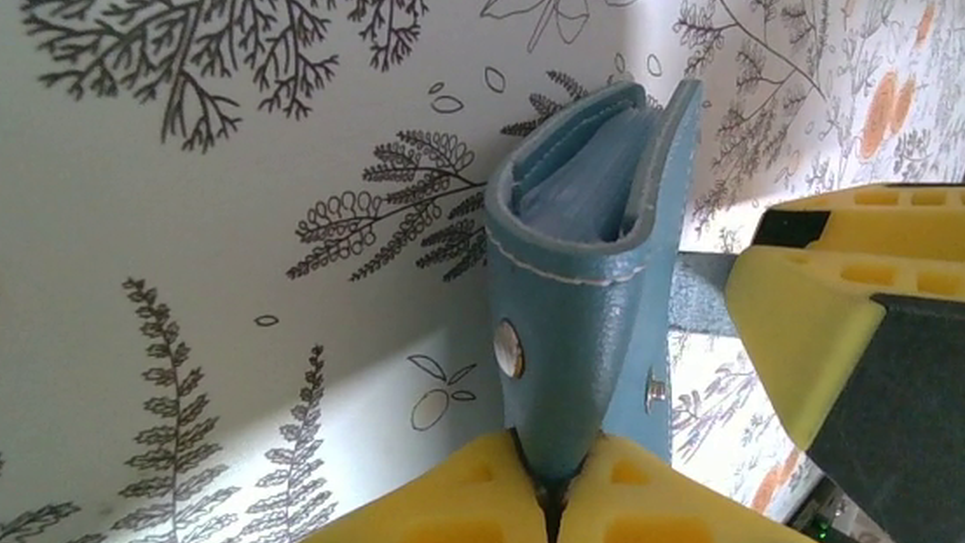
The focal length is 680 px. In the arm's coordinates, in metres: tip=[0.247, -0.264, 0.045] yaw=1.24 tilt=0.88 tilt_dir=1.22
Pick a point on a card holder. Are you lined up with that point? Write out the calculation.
Card holder: pixel (576, 280)
Spot straight below the gripper: (400, 384)
Gap right in the image ≈ -0.005 m (measured parallel to the ground, though from here the point appears right of the landing spot)
Gap up in the image ≈ 0.036 m
Image right, in the arm's axes = (cos(yaw), sin(yaw)) = (cos(1.24), sin(1.24)) = (0.325, 0.946)
Image up, in the arm's axes = (-sin(yaw), cos(yaw)) = (-0.946, 0.325)
Move = gap right × image right + gap up × image up = -0.005 × (0.325, 0.946) + 0.036 × (-0.946, 0.325) = (-0.036, 0.007) m
Goal = tip + move = (0.247, -0.264) + (-0.036, 0.007) = (0.211, -0.257) m
Distance to move = √((-0.036)² + 0.007²) = 0.037 m
Lined up (within 0.02 m)? 0.037 ≥ 0.02, so no
